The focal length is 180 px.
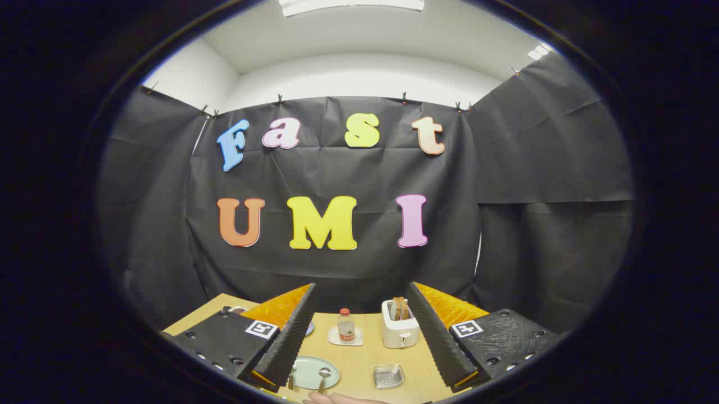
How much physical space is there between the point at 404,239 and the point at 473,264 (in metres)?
0.448

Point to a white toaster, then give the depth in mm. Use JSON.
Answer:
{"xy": [399, 328], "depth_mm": 430}

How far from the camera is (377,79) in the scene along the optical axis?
861 millimetres

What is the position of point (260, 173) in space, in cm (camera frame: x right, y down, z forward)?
(-53.5, -19.3, 80.2)

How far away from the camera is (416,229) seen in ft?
2.803

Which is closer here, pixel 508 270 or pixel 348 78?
pixel 508 270

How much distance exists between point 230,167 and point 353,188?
70.8cm

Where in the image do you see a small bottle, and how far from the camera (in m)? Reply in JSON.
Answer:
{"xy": [345, 325], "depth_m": 0.465}

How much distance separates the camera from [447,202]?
0.852 metres

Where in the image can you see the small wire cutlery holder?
[388, 375]

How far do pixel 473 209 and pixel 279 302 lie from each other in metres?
0.966

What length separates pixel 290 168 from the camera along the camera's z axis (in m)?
0.814

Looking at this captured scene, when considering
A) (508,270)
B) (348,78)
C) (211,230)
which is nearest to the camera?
(508,270)

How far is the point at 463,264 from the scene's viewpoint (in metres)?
0.825

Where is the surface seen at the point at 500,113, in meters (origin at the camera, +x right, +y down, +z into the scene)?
(0.649, -0.512, 0.557)

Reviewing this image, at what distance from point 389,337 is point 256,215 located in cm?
85.3

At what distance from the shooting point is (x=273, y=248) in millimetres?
805

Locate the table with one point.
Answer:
[365, 359]

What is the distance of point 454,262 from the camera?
833 mm

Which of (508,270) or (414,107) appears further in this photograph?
(414,107)

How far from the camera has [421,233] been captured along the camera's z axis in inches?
33.68

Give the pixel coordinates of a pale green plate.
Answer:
[310,367]
